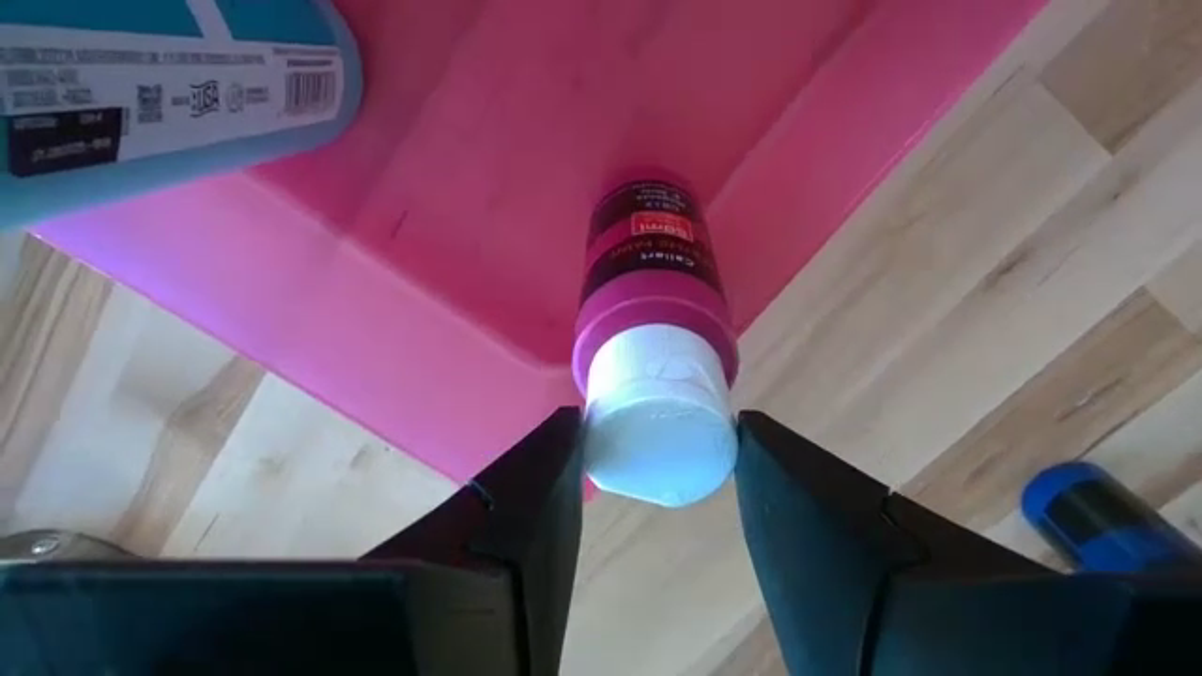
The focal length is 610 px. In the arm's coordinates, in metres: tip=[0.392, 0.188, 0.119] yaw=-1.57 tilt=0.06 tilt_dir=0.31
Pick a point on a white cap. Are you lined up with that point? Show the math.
White cap: pixel (662, 444)
Spot straight below the gripper: (661, 448)
Gap right in the picture ≈ 0.000 m
Gap up in the picture ≈ 0.005 m
Picture right, in the arm's axes = (cos(yaw), sin(yaw)) = (cos(-1.57), sin(-1.57)) = (0.001, -1.000)
Picture up, in the arm's axes = (-sin(yaw), cos(yaw)) = (1.000, 0.001)
Move = gap right * picture right + gap up * picture up = 0.000 * (0.001, -1.000) + 0.005 * (1.000, 0.001) = (0.005, 0.000) m
Goal = tip + move = (0.392, 0.188) + (0.005, 0.000) = (0.397, 0.188) m
Length of the move = sqrt(0.005^2 + 0.000^2) = 0.005 m
Lined up (within 0.02 m)? 0.005 < 0.02, so yes
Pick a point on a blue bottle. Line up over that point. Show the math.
Blue bottle: pixel (164, 92)
Spot straight below the gripper: (661, 448)
Gap right in the picture ≈ -0.081 m
Gap up in the picture ≈ 0.061 m
Picture right, in the arm's axes = (cos(yaw), sin(yaw)) = (cos(-1.57), sin(-1.57)) = (0.001, -1.000)
Picture up, in the arm's axes = (-sin(yaw), cos(yaw)) = (1.000, 0.001)
Move = gap right * picture right + gap up * picture up = -0.081 * (0.001, -1.000) + 0.061 * (1.000, 0.001) = (0.061, 0.081) m
Goal = tip + move = (0.392, 0.188) + (0.061, 0.081) = (0.453, 0.269) m
Length of the move = sqrt(0.061^2 + 0.081^2) = 0.101 m
Lined up to begin with (within 0.02 m)? 0.101 >= 0.02, so no
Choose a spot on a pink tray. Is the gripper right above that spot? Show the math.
Pink tray: pixel (372, 260)
Spot straight below the gripper: (661, 448)
Gap right in the picture ≈ -0.090 m
Gap up in the picture ≈ 0.019 m
Picture right, in the arm's axes = (cos(yaw), sin(yaw)) = (cos(-1.57), sin(-1.57)) = (0.001, -1.000)
Picture up, in the arm's axes = (-sin(yaw), cos(yaw)) = (1.000, 0.001)
Move = gap right * picture right + gap up * picture up = -0.090 * (0.001, -1.000) + 0.019 * (1.000, 0.001) = (0.019, 0.090) m
Goal = tip + move = (0.392, 0.188) + (0.019, 0.090) = (0.411, 0.278) m
Length of the move = sqrt(0.019^2 + 0.090^2) = 0.092 m
Lined up (within 0.02 m)? 0.092 >= 0.02, so no
